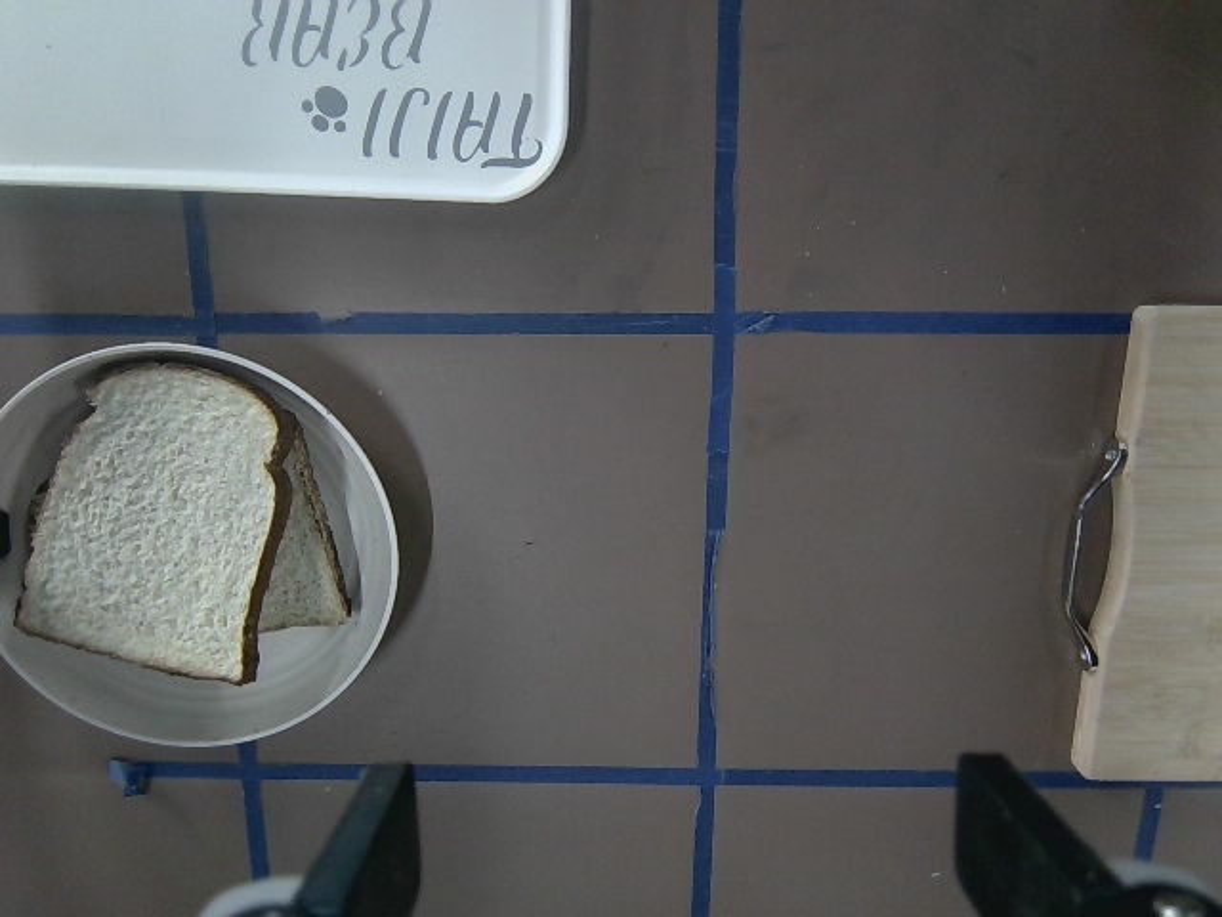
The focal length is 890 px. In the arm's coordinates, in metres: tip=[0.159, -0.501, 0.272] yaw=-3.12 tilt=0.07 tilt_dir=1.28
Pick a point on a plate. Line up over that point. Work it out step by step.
Plate: at (308, 663)
Going straight down, the gripper lands at: (651, 478)
Error right in the image ≈ -0.175 m
Error up in the image ≈ -0.092 m
Image right, in the arm's axes = (cos(yaw), sin(yaw)) = (cos(-3.12), sin(-3.12)) = (-1.000, -0.022)
Image up, in the arm's axes = (-sin(yaw), cos(yaw)) = (0.022, -1.000)
Move = error right × image right + error up × image up = -0.175 × (-1.000, -0.022) + (-0.092) × (0.022, -1.000) = (0.173, 0.096) m
Goal = tip + move = (0.159, -0.501) + (0.173, 0.096) = (0.332, -0.405) m
Distance to move = √(0.173² + 0.096²) = 0.198 m
Lined up before the move (within 0.02 m)? 0.198 ≥ 0.02, so no
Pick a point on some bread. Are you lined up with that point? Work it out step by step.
Bread: at (163, 514)
Going straight down, the gripper lands at: (651, 478)
Error right in the image ≈ -0.225 m
Error up in the image ≈ -0.007 m
Image right, in the arm's axes = (cos(yaw), sin(yaw)) = (cos(-3.12), sin(-3.12)) = (-1.000, -0.022)
Image up, in the arm's axes = (-sin(yaw), cos(yaw)) = (0.022, -1.000)
Move = error right × image right + error up × image up = -0.225 × (-1.000, -0.022) + (-0.007) × (0.022, -1.000) = (0.225, 0.012) m
Goal = tip + move = (0.159, -0.501) + (0.225, 0.012) = (0.384, -0.489) m
Distance to move = √(0.225² + 0.012²) = 0.225 m
Lined up (within 0.02 m)? 0.225 ≥ 0.02, so no
